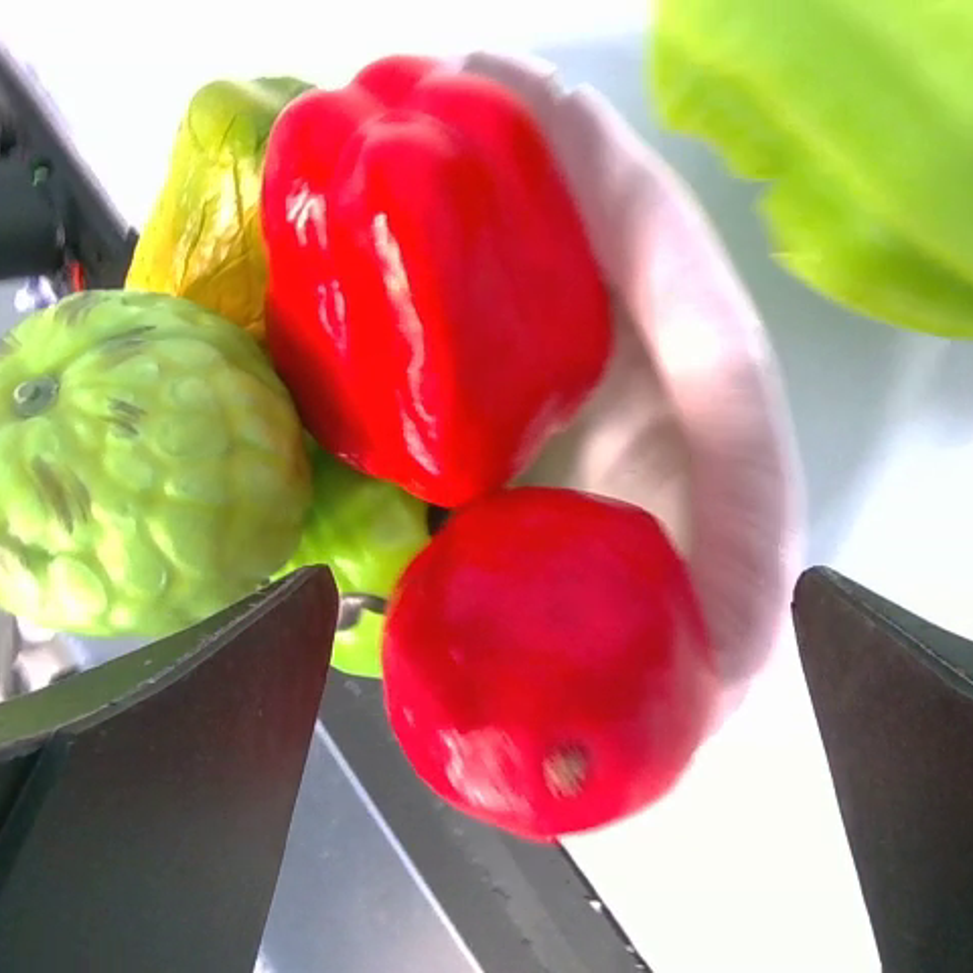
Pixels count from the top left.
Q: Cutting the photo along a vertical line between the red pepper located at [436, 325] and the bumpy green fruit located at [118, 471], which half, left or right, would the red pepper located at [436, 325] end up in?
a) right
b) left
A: a)
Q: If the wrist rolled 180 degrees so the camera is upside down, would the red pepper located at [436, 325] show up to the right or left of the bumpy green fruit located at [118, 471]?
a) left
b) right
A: a)
